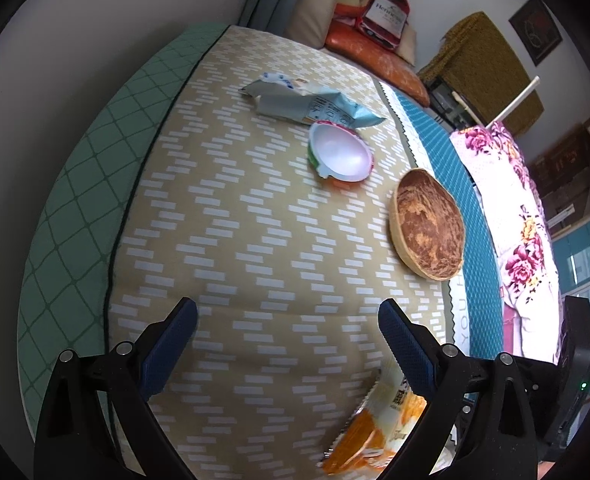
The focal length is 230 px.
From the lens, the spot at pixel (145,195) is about 12.3 cm away.
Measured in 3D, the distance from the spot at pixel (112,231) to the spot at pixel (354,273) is 16.3 cm.
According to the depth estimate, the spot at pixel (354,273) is 16.4 cm from the camera.
